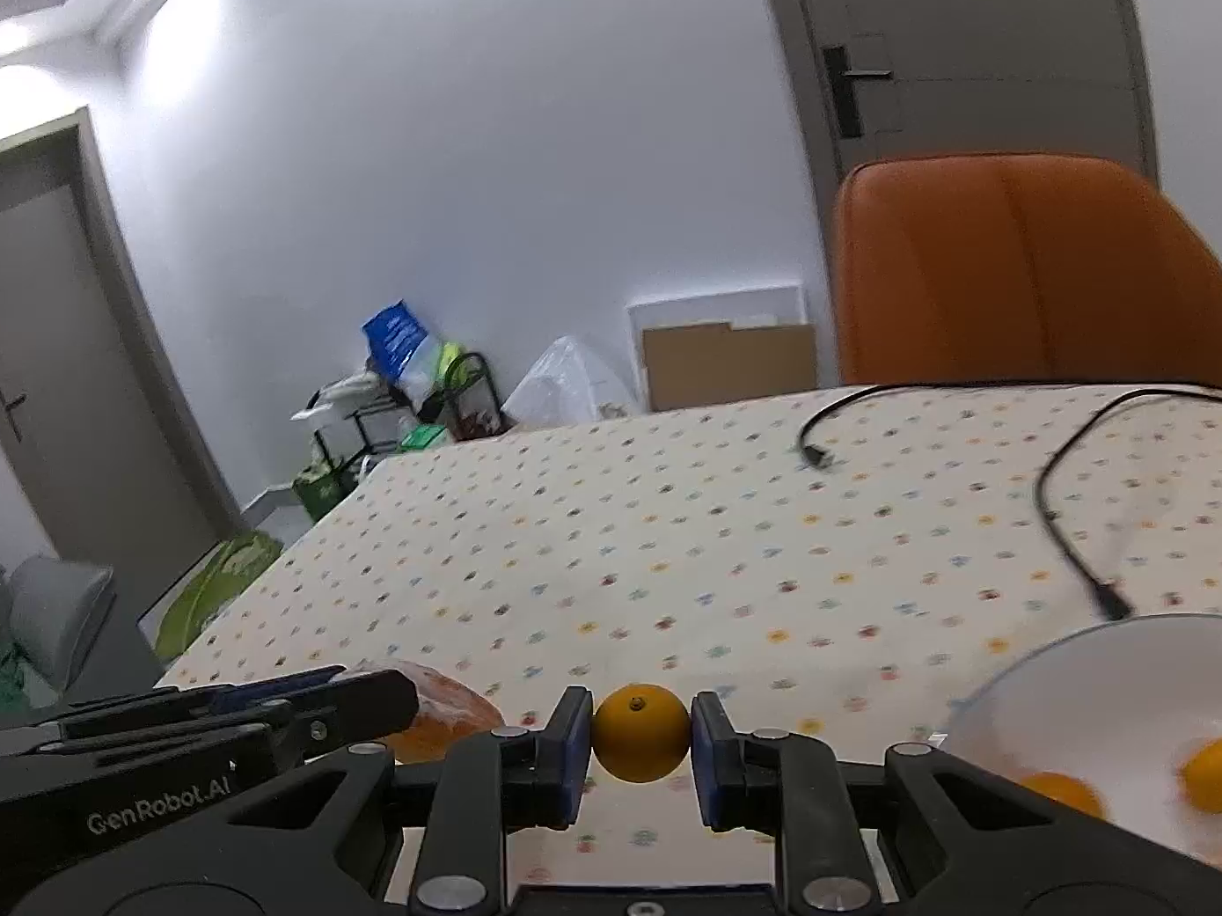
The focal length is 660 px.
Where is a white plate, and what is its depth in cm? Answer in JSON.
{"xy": [1113, 706], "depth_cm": 16.1}
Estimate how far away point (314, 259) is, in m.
1.776
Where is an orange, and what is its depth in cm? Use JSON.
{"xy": [639, 726], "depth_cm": 12.8}
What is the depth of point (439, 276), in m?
1.720
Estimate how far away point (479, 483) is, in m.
0.459
